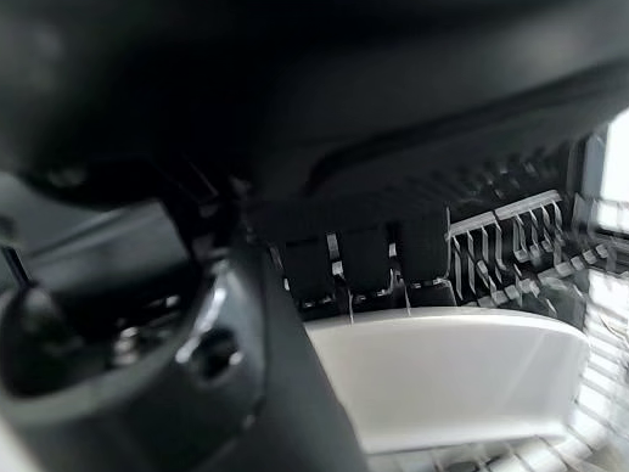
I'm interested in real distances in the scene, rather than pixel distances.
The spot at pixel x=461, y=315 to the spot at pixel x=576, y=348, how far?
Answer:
4.9 cm
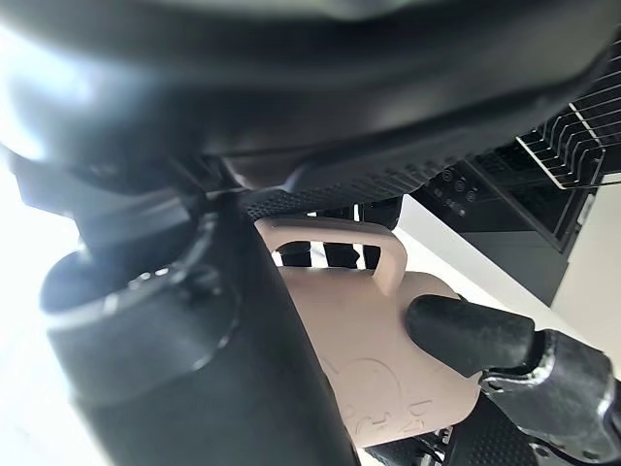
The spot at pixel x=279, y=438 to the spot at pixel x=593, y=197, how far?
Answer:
66.0 cm
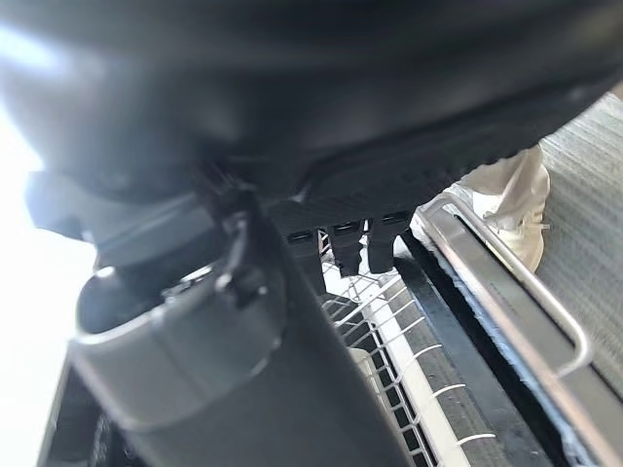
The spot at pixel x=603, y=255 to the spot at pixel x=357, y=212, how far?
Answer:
69.9 cm
